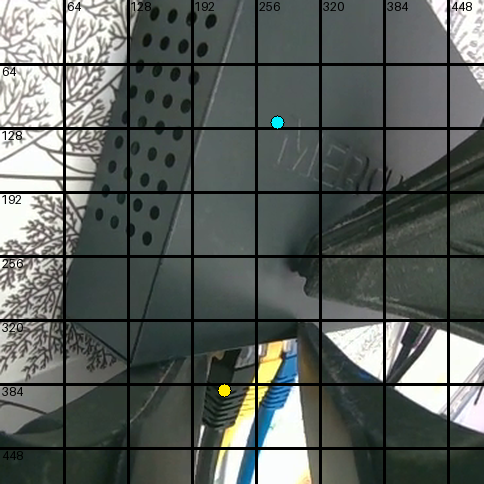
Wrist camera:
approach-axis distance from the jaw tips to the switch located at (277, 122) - 1.0 centimetres
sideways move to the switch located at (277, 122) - 0.6 centimetres to the right
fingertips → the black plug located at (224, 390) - 2.0 centimetres
